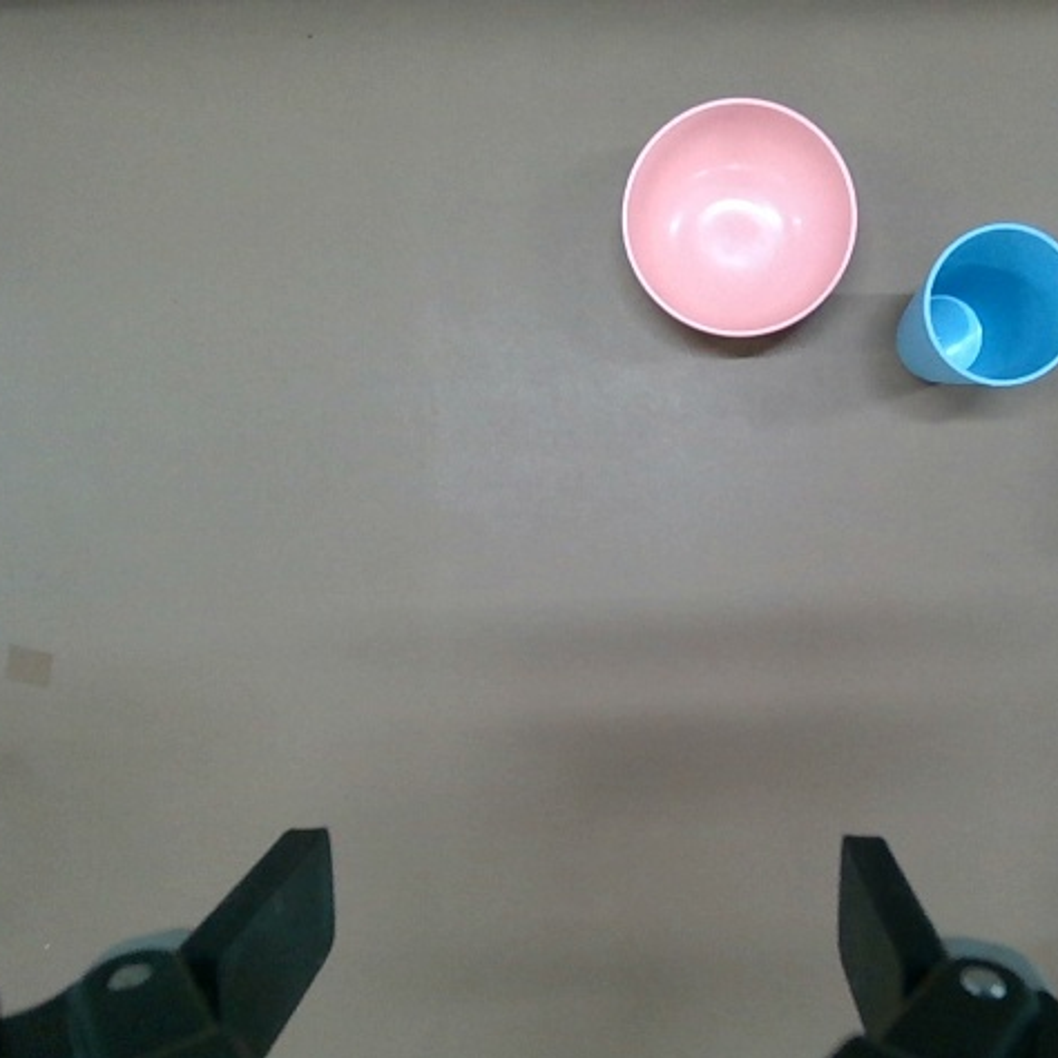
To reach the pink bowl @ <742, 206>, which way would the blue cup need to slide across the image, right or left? left
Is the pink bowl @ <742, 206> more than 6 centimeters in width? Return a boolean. True
